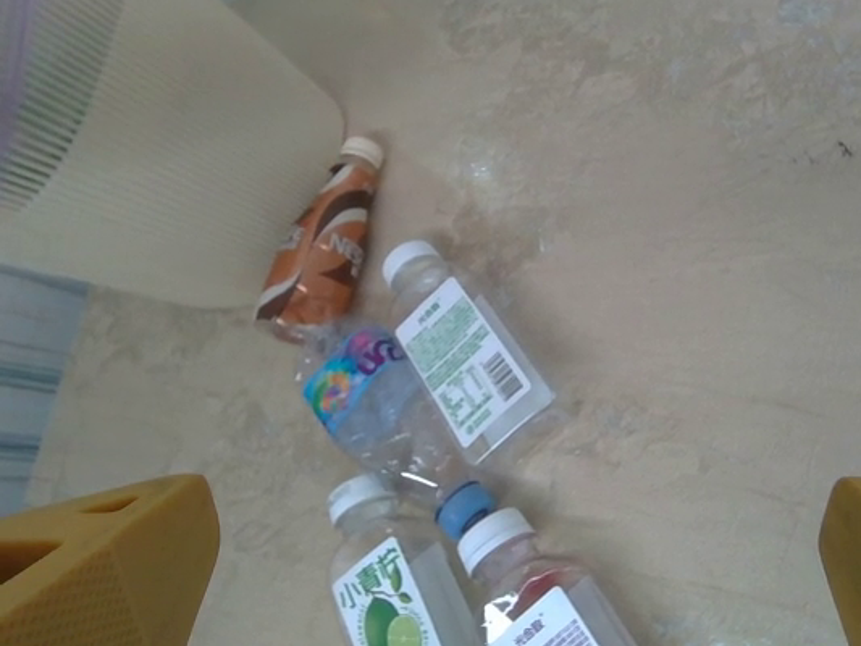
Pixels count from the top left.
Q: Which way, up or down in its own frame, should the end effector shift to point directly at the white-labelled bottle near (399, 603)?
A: down
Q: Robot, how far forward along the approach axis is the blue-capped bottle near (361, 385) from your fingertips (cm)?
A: 24.8 cm
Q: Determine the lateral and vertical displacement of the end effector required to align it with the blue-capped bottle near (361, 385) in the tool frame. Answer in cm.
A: left by 9.7 cm, then down by 16.2 cm
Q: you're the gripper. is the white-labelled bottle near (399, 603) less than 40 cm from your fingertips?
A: yes
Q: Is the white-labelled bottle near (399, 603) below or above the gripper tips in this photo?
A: below
